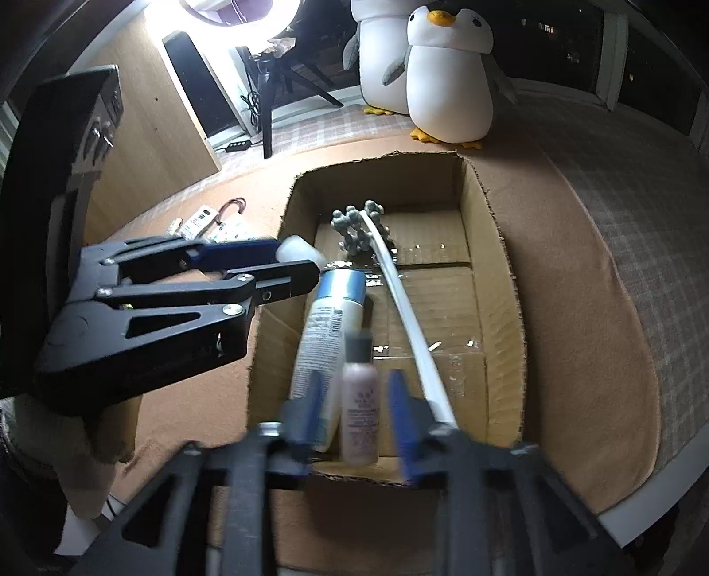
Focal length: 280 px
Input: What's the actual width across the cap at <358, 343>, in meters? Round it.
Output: 0.01 meters or so.
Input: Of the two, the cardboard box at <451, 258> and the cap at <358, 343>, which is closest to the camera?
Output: Looks like the cap.
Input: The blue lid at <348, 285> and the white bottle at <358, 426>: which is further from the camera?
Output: The blue lid is further away.
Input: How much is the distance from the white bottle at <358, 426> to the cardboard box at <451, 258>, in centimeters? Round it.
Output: Somewhere around 18 centimeters.
